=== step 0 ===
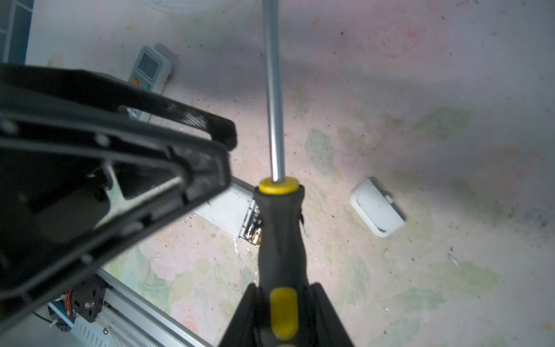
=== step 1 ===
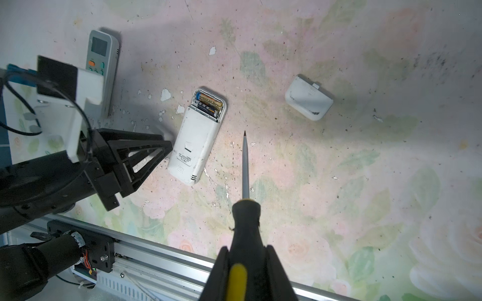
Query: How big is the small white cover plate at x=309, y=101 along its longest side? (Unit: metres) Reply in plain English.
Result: 0.053m end to end.
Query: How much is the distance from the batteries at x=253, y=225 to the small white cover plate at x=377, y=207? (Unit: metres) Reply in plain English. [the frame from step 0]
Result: I'd say 0.140m.
